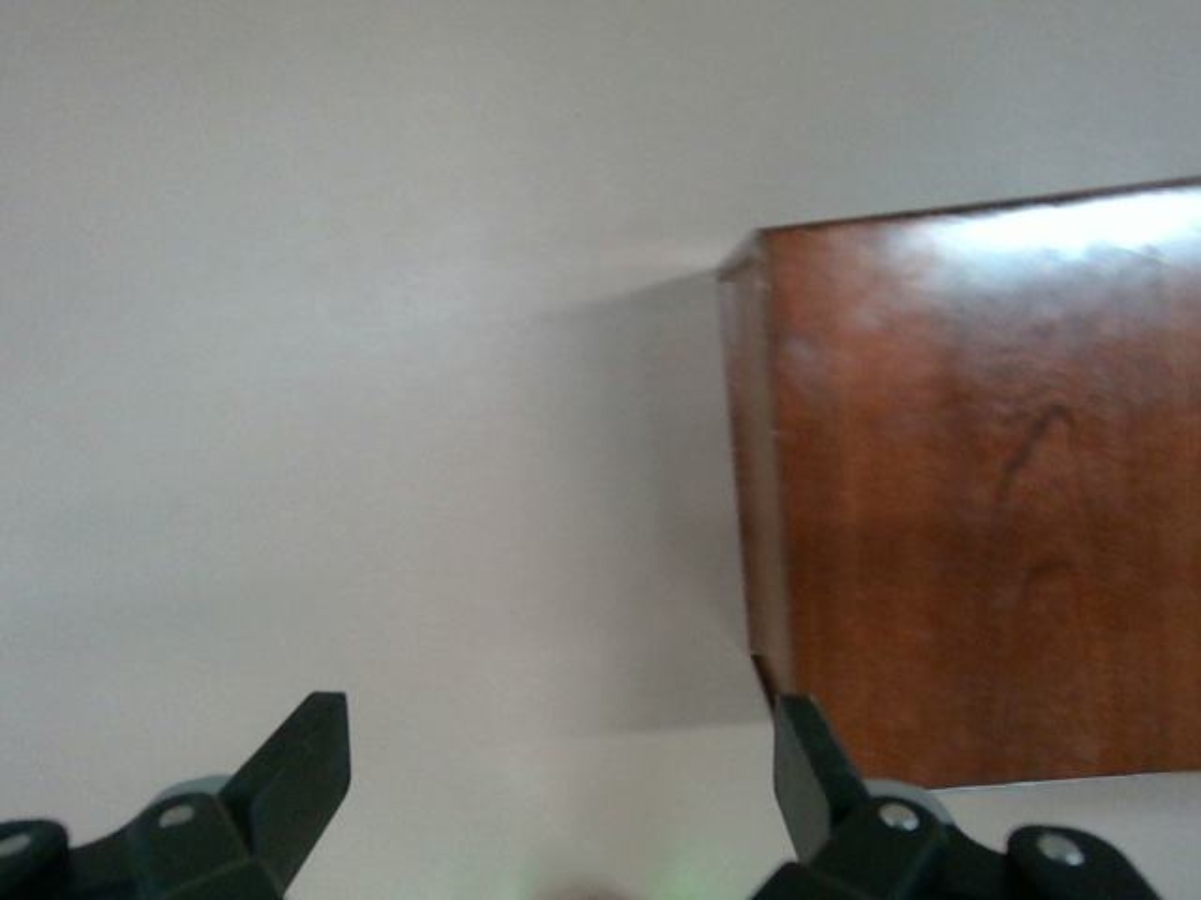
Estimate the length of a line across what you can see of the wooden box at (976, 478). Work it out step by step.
Physical span ≈ 33.5 cm
Opposite edges: (958, 209), (998, 781)
Span in the image = √((998 - 958)² + (781 - 209)²) = 573 px
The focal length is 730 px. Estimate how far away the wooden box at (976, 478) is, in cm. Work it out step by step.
Depth = focal length · physical span / span in the image = 730 · 33.5 / 573 = 42.7 cm
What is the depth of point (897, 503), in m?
0.41
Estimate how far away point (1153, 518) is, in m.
0.41
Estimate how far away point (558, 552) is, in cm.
64.4
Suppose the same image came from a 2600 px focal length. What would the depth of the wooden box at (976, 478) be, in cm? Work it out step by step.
Depth = focal length · physical span / span in the image = 2600 · 33.5 / 573 = 152.0 cm
